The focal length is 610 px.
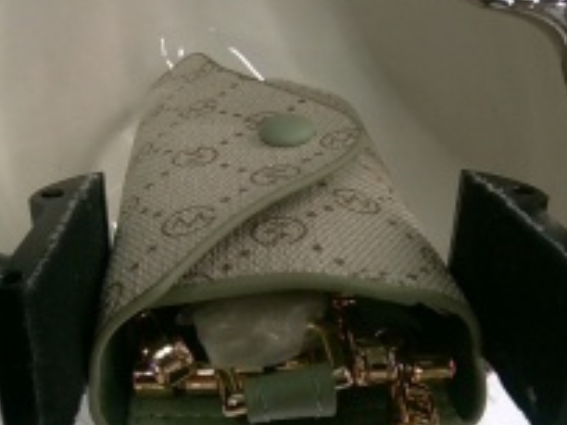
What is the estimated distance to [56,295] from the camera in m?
0.07

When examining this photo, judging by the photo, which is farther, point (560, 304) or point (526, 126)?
point (526, 126)

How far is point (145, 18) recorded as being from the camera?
0.15m

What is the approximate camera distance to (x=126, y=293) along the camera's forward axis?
0.08m

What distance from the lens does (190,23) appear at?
0.15 m

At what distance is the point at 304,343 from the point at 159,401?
0.079 feet

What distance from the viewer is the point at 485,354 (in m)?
0.09

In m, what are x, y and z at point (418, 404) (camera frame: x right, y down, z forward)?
(0.020, 0.029, 0.091)

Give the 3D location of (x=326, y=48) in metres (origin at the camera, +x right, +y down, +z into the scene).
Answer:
(0.010, -0.041, 0.157)

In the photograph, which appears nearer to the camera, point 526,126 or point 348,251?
point 348,251

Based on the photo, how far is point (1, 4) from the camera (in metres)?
0.12

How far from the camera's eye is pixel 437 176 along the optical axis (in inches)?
5.54

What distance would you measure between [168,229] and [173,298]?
0.036 feet

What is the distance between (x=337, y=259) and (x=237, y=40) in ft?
0.30

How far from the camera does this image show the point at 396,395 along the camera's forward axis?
0.300 feet

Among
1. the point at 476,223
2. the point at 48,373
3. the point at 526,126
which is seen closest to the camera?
the point at 48,373

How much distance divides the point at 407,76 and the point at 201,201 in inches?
3.00

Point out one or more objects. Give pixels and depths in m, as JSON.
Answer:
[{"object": "white bowl", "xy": [62, 29], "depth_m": 0.133}, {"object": "grey-green monogrammed key pouch", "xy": [270, 209], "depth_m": 0.091}]
